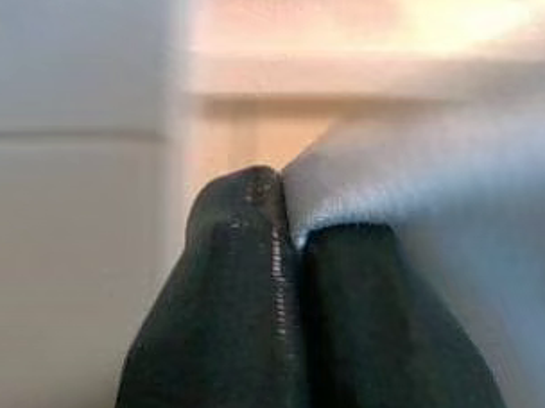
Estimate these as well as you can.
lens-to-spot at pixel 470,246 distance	8.0 cm.
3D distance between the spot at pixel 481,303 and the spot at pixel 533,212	1.2 cm.
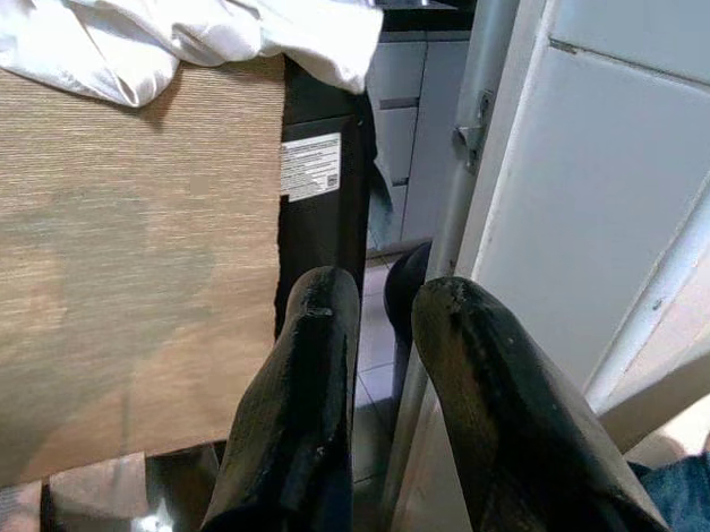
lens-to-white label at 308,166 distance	34.3 cm.
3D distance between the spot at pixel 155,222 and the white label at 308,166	11.6 cm.
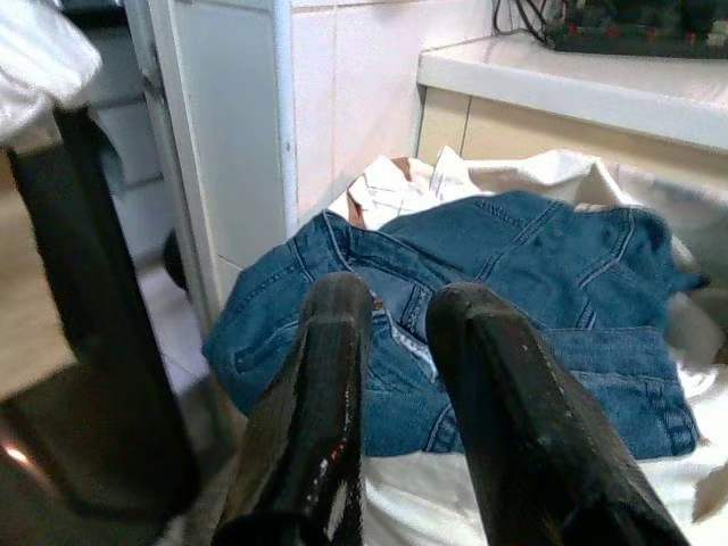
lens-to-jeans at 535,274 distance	32.0 cm.
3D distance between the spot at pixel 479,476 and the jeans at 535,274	26.5 cm.
